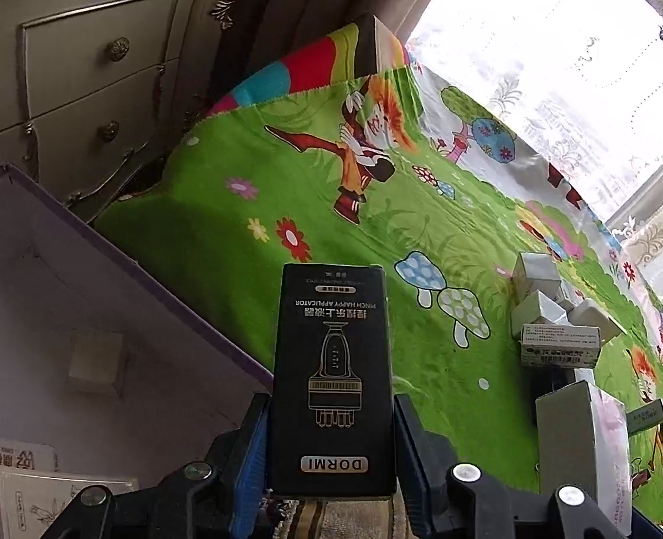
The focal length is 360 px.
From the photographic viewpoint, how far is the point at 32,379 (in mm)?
211

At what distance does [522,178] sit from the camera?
1.930 feet

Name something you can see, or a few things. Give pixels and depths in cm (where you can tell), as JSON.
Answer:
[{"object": "black DORMI box", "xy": [333, 378], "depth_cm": 11.1}, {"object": "cream dresser", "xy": [42, 77]}, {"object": "small white box", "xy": [96, 370], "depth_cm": 21.7}, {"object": "open purple bin", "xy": [13, 325]}]

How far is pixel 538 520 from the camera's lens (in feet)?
0.182

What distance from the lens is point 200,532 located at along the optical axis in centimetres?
5.7

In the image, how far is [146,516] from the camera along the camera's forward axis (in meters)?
0.058

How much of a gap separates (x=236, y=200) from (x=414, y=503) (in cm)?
20.2

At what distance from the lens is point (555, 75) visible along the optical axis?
1.695 ft

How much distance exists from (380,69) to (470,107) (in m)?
0.275

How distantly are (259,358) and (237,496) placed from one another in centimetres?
13.0

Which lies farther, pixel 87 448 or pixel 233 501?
pixel 87 448

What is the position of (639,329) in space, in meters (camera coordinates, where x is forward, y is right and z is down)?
(0.503, 0.593, 0.095)

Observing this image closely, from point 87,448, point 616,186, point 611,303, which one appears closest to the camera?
point 87,448

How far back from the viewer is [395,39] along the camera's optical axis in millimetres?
452

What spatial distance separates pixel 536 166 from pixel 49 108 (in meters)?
0.746

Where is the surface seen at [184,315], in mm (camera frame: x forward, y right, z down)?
(194, -84, 25)

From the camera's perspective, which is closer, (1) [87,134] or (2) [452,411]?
(2) [452,411]

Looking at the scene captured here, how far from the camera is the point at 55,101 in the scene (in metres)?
0.262
